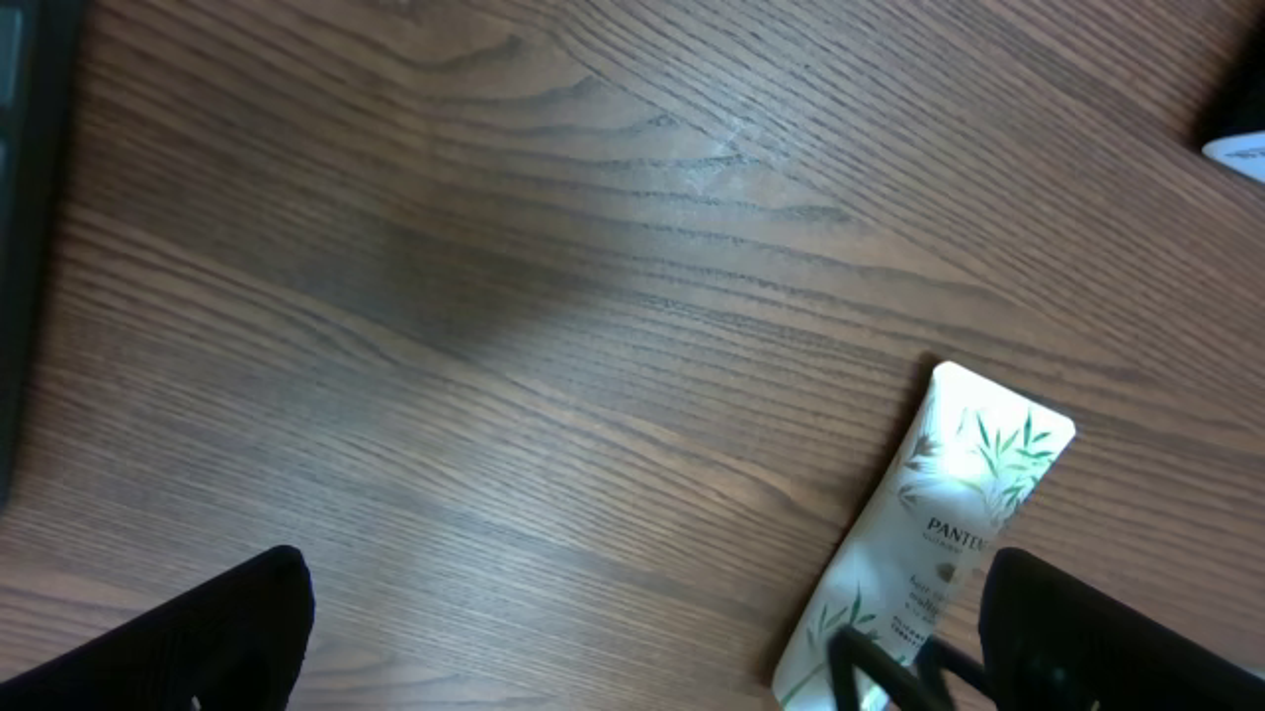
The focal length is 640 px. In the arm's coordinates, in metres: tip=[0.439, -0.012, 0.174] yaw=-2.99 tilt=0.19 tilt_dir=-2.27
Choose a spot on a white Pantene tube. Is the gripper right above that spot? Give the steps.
White Pantene tube: pixel (985, 441)
Going straight down, the gripper lands at: (569, 298)
Offset right in the image ≈ 0.194 m
Offset up in the image ≈ -0.072 m
Image right, in the arm's axes = (cos(yaw), sin(yaw)) = (cos(-2.99), sin(-2.99)) = (-0.989, -0.151)
Image up, in the arm's axes = (-sin(yaw), cos(yaw)) = (0.151, -0.989)
Move = offset right × image right + offset up × image up = 0.194 × (-0.989, -0.151) + (-0.072) × (0.151, -0.989) = (-0.203, 0.042) m
New position = tip + move = (0.439, -0.012) + (-0.203, 0.042) = (0.236, 0.030) m
Distance to move = √((-0.203)² + 0.042²) = 0.207 m
Lined up (within 0.02 m)? 0.207 ≥ 0.02, so no
